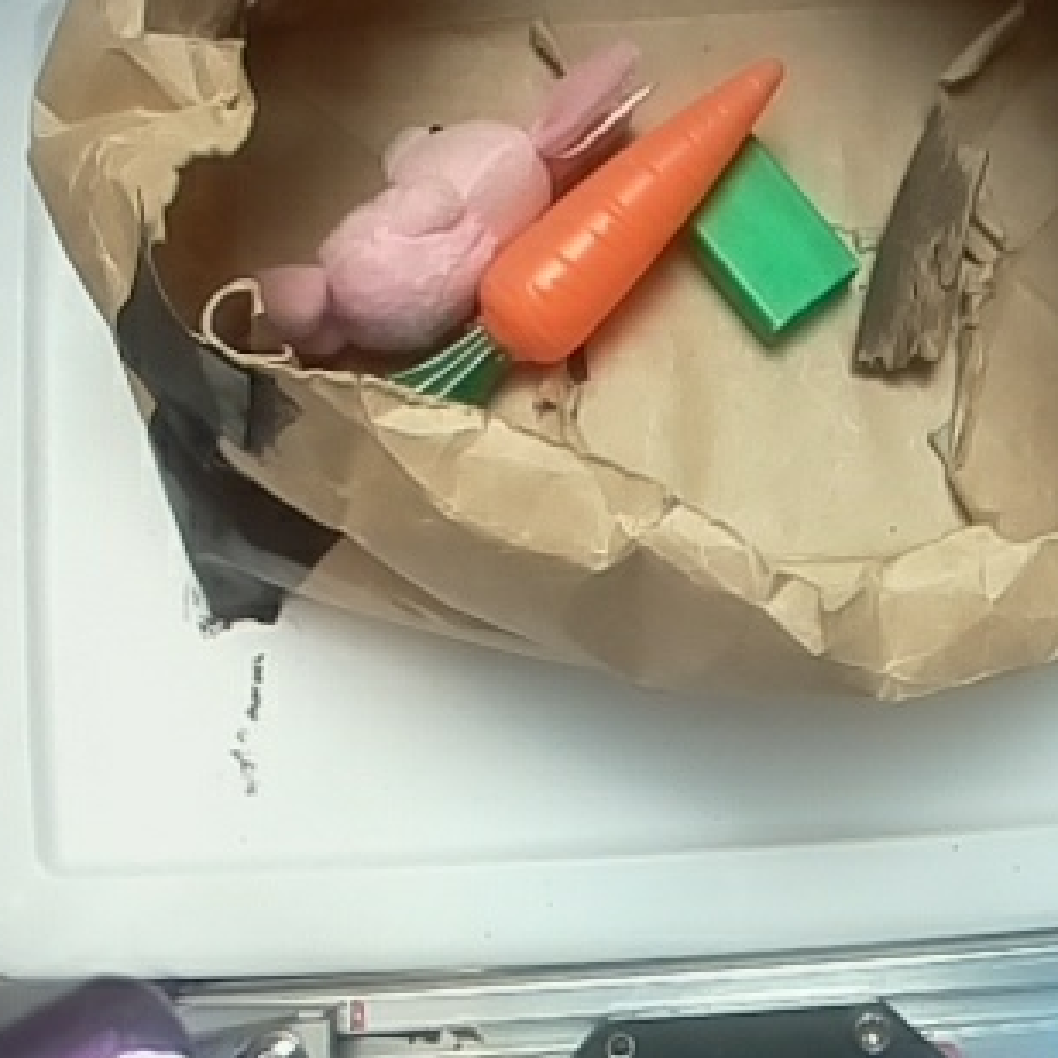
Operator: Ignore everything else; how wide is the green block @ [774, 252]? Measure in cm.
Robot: 4.1 cm
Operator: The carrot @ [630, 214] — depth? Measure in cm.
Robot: 27.5 cm
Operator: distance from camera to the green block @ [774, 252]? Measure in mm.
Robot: 287 mm
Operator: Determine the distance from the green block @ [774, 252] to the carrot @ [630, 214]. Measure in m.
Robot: 0.039 m
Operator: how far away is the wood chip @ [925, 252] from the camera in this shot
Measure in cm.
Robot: 28.3 cm
